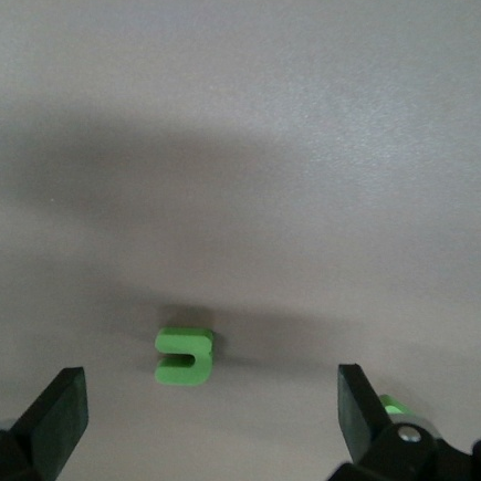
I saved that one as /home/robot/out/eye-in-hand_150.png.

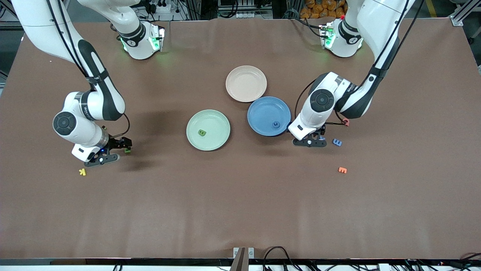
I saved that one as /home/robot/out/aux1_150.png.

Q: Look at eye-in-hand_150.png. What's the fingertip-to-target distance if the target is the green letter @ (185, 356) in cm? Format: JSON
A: {"estimate_cm": 2.9}
